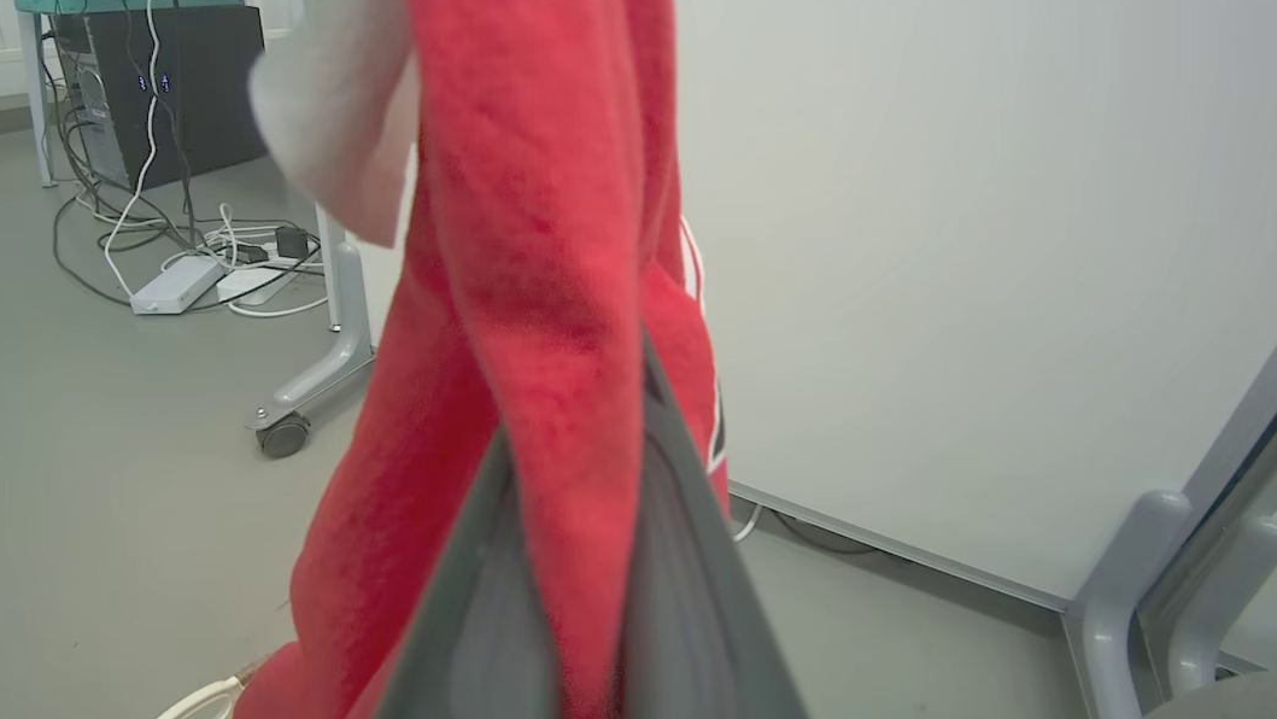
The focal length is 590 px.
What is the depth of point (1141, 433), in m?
0.49
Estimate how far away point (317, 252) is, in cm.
130.2
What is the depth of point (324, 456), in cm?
79.9
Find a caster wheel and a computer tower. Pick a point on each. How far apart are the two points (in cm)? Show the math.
Caster wheel: at (282, 438), depth ~ 78.3 cm
Computer tower: at (212, 34), depth ~ 173.6 cm
Gap across the image ~ 119.8 cm
Depth gap = 173.6 - 78.3 = 95.3 cm
Straight-line distance = sqrt(gap across the image**2 + depth gap**2) = sqrt(119.8**2 + 95.3**2) = 153.1 cm
